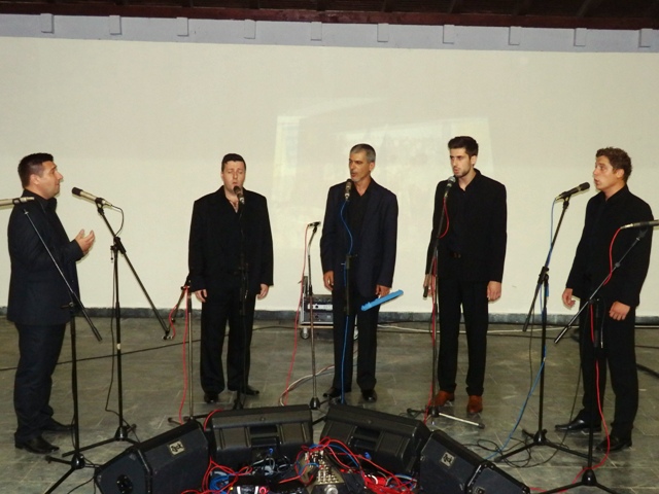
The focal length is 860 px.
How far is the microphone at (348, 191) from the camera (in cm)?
568.0
